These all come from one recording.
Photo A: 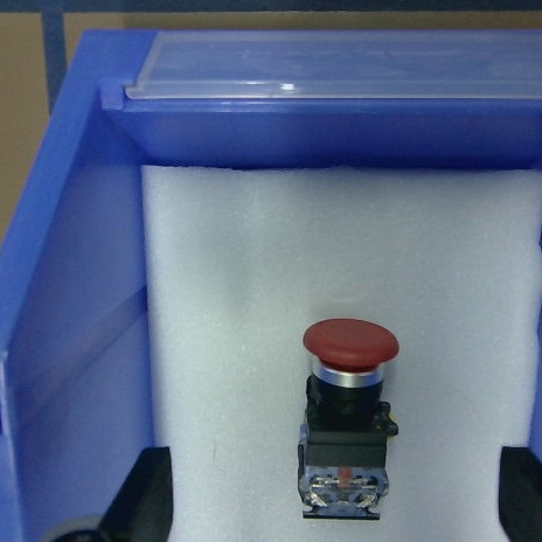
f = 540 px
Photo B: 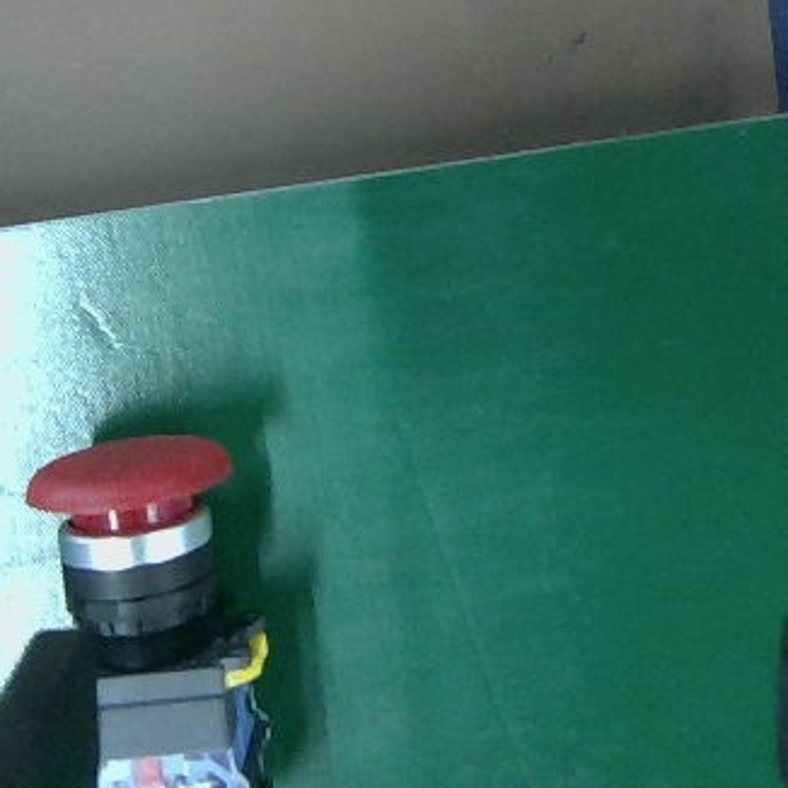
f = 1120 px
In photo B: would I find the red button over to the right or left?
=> left
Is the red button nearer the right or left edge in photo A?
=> right
